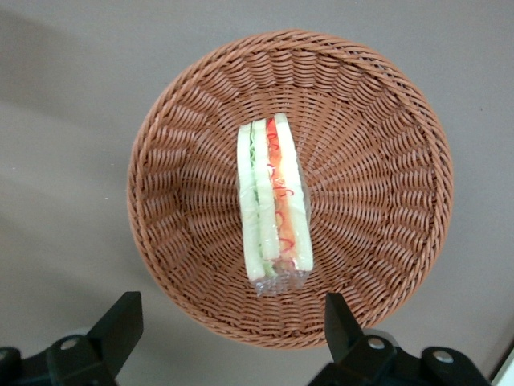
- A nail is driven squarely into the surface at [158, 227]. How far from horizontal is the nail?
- Approx. 28 deg.
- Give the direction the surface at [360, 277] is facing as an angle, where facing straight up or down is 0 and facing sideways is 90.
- Approx. 59 deg.
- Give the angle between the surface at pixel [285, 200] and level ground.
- Approx. 38 deg.
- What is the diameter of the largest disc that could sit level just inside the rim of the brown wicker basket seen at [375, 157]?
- Approx. 27 cm.
